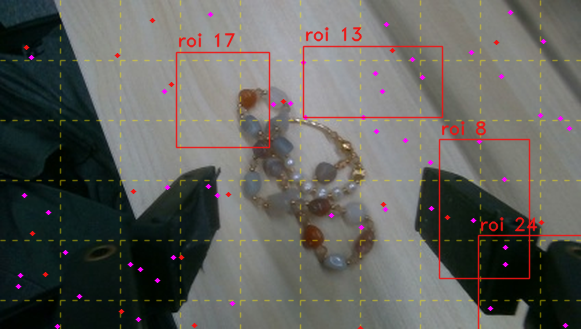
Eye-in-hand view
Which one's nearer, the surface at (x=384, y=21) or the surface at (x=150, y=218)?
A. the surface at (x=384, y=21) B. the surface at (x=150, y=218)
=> B
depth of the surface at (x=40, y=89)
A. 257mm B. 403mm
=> A
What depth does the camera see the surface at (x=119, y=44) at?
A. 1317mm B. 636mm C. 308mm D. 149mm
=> D
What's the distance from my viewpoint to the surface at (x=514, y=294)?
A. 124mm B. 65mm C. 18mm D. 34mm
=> B
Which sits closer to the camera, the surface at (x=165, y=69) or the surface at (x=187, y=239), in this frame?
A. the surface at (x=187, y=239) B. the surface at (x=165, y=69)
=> A
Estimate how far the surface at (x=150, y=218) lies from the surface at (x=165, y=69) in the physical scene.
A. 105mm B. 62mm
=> A
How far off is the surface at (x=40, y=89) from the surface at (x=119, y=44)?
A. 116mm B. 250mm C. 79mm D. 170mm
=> D
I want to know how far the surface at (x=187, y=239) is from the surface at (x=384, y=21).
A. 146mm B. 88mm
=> A
